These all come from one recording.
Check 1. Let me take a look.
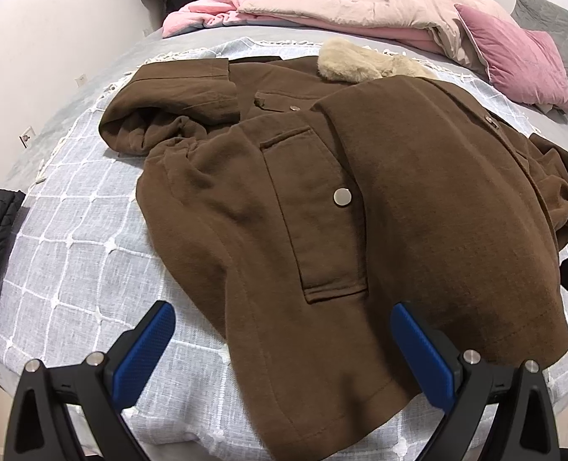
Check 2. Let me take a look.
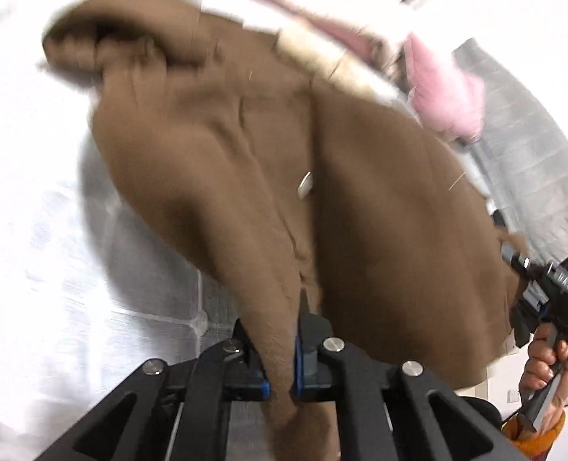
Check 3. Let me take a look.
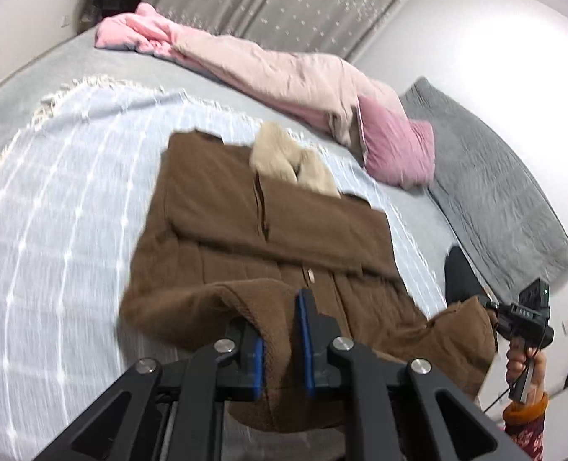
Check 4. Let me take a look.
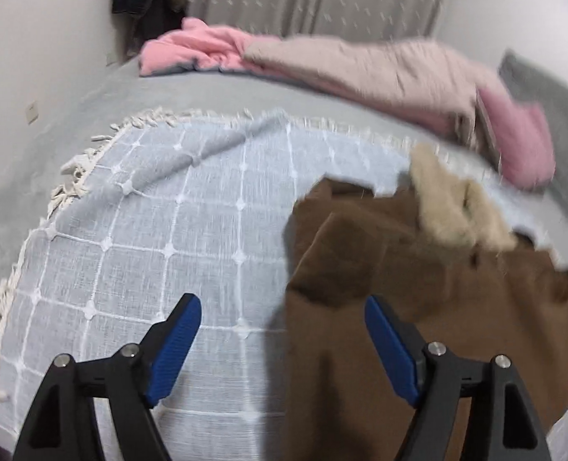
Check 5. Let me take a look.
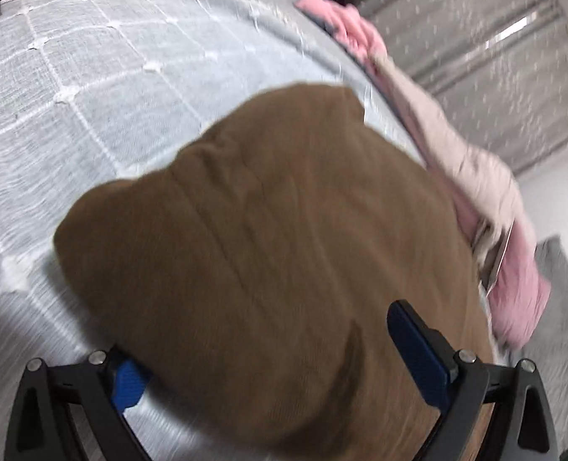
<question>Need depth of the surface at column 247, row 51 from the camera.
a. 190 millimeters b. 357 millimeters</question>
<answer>a</answer>
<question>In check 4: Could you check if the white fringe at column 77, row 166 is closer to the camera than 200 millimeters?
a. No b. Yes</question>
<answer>a</answer>
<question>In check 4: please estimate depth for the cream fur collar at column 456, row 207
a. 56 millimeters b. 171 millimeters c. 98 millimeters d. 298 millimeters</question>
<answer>d</answer>
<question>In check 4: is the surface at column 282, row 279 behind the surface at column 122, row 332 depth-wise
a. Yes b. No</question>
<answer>a</answer>
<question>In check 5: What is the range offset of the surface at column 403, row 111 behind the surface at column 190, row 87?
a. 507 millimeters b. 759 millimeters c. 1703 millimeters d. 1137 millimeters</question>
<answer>a</answer>
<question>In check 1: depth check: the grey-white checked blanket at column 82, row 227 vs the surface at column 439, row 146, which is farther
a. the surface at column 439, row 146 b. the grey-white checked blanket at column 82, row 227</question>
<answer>b</answer>
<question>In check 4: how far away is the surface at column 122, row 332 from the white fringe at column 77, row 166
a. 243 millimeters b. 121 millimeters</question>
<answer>a</answer>
